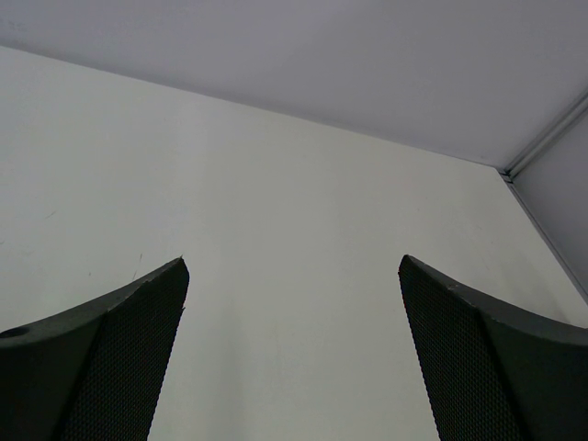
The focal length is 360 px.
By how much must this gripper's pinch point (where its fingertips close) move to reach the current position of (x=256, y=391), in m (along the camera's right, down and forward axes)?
(-0.040, 0.157, 0.221)

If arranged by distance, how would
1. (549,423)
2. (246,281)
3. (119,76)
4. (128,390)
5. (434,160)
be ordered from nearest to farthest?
(549,423) → (128,390) → (246,281) → (119,76) → (434,160)

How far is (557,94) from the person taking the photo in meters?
0.787

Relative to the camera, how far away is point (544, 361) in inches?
2.38

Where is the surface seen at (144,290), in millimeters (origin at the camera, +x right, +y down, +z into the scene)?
(-46, 21, 109)

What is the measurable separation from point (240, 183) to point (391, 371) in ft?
1.105

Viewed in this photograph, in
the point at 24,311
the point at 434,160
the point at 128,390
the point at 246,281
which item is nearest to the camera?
the point at 128,390

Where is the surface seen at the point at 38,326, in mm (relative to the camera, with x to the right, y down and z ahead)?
(-59, 24, 81)

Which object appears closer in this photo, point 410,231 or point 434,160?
point 410,231

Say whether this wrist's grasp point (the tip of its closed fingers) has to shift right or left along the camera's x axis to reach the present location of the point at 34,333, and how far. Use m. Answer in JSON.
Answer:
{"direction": "left", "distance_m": 0.054}

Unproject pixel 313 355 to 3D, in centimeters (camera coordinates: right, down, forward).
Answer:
(1.9, 15.3, 41.7)

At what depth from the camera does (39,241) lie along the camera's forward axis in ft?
1.283

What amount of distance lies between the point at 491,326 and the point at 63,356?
9.0cm

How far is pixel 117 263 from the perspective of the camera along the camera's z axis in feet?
1.330

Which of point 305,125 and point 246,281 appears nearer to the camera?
point 246,281

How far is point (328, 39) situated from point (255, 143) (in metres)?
0.224

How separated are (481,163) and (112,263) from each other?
88.0 centimetres

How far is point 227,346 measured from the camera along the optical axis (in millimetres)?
389

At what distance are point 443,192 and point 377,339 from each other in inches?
15.78

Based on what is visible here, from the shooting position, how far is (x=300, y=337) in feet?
1.396

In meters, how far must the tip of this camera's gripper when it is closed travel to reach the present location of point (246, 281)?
0.309

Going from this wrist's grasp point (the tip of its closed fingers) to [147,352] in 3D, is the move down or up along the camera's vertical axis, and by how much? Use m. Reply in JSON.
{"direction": "down", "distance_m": 0.022}

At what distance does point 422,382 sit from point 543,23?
0.677m

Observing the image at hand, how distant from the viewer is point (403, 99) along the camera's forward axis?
0.743 metres

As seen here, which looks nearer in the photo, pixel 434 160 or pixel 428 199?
pixel 428 199

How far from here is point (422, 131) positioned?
2.683 feet

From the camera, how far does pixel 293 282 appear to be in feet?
1.543
